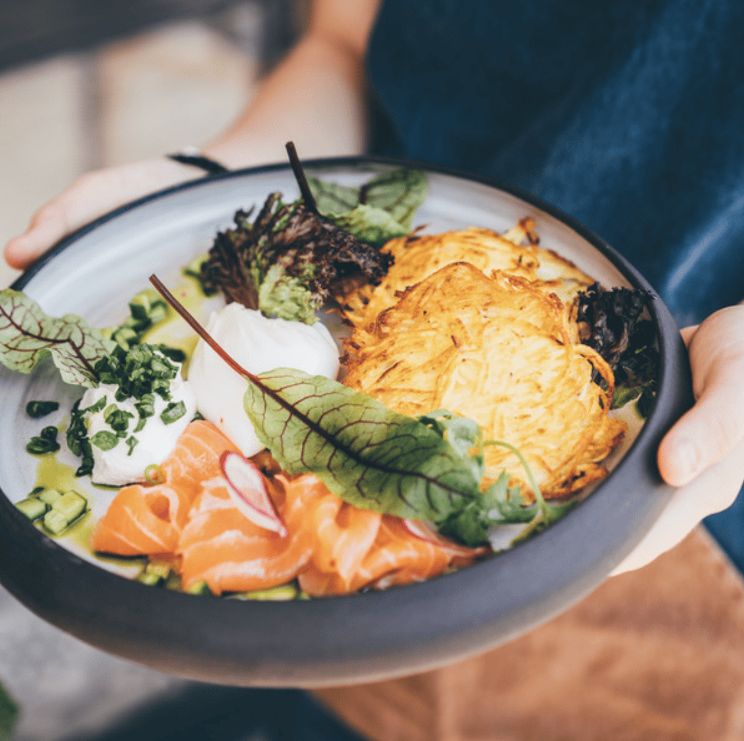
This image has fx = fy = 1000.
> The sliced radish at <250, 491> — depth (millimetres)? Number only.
318
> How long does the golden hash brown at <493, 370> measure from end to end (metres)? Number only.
0.088
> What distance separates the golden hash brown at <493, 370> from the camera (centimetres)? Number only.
33.0
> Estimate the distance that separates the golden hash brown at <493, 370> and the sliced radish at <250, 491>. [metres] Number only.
0.088
